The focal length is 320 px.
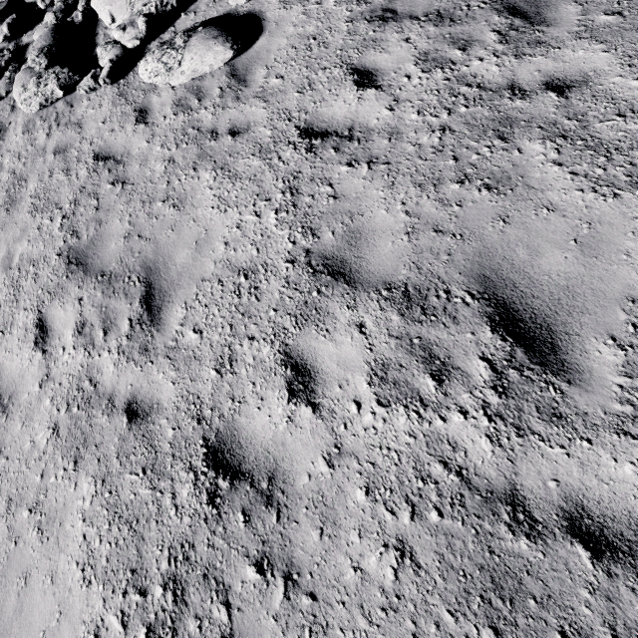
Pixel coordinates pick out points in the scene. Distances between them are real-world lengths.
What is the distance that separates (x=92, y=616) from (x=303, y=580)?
2.00 m

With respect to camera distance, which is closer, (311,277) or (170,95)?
(311,277)

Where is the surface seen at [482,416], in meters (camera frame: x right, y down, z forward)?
(1.25, 0.74, 2.44)

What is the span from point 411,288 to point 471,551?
205 cm

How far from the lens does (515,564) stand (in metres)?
2.05

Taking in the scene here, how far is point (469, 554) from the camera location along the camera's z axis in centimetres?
215

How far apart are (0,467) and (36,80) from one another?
25.8 ft

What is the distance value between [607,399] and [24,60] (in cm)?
1318

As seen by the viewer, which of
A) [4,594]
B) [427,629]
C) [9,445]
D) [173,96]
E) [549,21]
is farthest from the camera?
[173,96]

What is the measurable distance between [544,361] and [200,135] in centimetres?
560

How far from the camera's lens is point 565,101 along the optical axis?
3322 mm

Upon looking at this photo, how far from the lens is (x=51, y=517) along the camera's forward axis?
11.0 ft

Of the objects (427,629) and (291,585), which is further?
(291,585)

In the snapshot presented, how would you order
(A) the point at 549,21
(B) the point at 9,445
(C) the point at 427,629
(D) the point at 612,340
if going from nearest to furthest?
1. (C) the point at 427,629
2. (D) the point at 612,340
3. (A) the point at 549,21
4. (B) the point at 9,445

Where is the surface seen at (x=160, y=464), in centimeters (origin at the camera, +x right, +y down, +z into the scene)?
(-158, 145, 319)

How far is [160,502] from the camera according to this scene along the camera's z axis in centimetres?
301

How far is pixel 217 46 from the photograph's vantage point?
545 cm

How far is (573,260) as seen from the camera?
2.67 meters

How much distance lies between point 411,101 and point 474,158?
1.27 meters

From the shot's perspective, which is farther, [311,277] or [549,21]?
[549,21]

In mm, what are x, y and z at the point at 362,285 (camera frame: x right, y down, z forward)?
(434, -334, 3189)

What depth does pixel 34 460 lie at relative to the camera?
378 centimetres

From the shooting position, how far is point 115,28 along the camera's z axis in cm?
666
